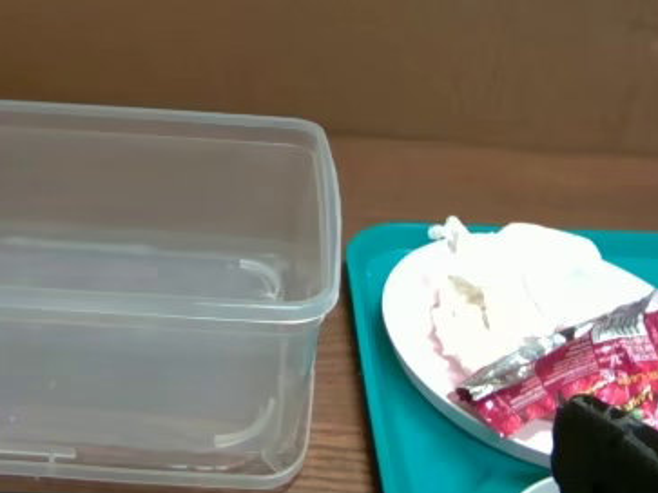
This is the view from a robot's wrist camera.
Q1. What planar nudge makes the fingers point straight at the teal tray near column 452, row 481? Report lengths in cm.
A1. 8.2 centimetres right / 15.9 centimetres down

Q2. What's the horizontal offset of the plate near column 606, row 289 from the tool tip in this view? Report lengths in cm.
A2. 21.2 centimetres right

Q3. After a 12 centimetres push forward along its pointing axis, is the end effector still shy of the plate near column 606, row 289?
A3. yes

Q4. How far from the camera would you say the teal tray near column 452, row 481 is? Report lengths in cm.
A4. 27.0 centimetres

